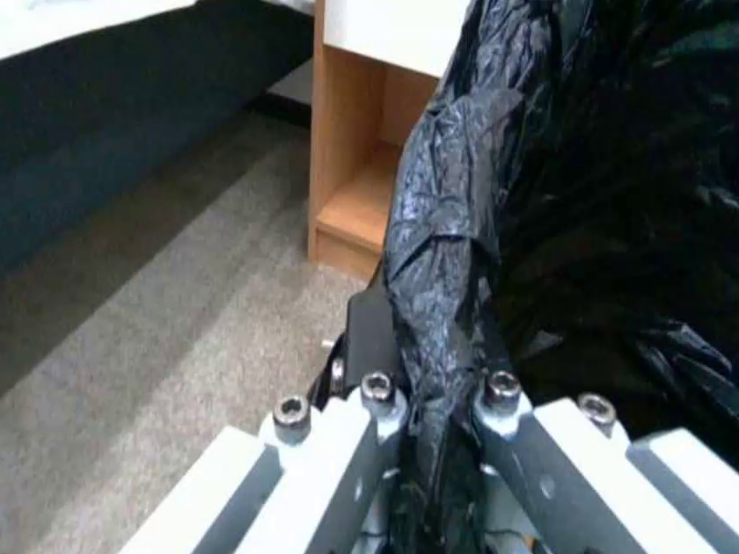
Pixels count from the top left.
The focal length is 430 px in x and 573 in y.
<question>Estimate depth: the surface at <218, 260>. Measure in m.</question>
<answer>Around 0.744 m.</answer>
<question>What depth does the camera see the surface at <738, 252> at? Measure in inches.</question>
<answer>Around 6.6 in.</answer>
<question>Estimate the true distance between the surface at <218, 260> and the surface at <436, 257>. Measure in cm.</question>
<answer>Around 70.3 cm.</answer>
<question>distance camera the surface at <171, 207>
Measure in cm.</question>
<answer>Around 83.0 cm.</answer>
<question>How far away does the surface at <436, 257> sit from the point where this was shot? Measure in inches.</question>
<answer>Around 3.9 in.</answer>
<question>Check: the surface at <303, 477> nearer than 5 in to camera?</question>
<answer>Yes.</answer>
